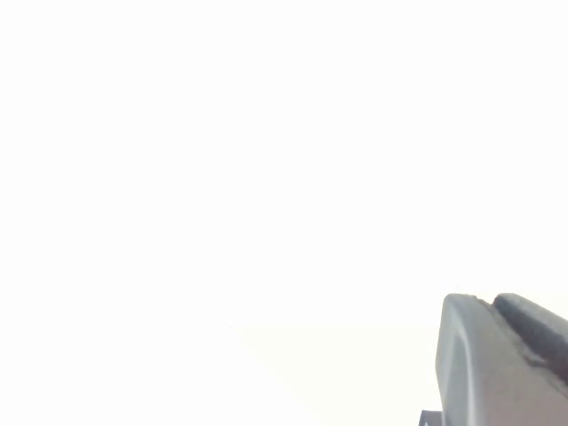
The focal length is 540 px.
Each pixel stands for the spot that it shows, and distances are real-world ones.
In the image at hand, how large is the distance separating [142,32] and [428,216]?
16.31 inches

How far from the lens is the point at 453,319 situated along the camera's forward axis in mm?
106

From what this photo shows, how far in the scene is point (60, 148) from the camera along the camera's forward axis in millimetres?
679

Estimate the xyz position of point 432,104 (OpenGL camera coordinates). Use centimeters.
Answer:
(18.3, 14.6, -65.5)

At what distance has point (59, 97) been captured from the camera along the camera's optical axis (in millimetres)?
660

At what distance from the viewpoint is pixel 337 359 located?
0.45m

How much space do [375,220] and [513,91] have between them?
0.22 m

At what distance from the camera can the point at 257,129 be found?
673 mm

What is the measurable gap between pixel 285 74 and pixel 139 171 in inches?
8.65

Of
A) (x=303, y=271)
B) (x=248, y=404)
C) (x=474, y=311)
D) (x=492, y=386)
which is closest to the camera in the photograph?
(x=492, y=386)

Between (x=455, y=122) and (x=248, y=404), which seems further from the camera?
(x=455, y=122)

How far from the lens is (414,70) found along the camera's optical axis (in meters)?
0.64

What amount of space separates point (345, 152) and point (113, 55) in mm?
302

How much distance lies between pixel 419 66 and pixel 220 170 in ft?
0.89

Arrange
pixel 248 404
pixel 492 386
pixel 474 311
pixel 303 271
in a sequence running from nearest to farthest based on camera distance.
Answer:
pixel 492 386 → pixel 474 311 → pixel 248 404 → pixel 303 271

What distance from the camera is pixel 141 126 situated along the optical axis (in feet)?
2.20

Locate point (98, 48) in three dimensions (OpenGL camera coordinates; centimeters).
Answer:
(-21.4, 20.7, -63.7)

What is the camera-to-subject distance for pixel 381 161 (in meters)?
0.68

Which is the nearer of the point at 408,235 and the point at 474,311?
the point at 474,311

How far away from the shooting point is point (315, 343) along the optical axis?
473 mm

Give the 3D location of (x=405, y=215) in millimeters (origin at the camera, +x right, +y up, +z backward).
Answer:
(160, 13, -692)

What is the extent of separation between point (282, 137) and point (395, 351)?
1.037 feet

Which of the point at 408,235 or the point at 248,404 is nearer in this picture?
the point at 248,404
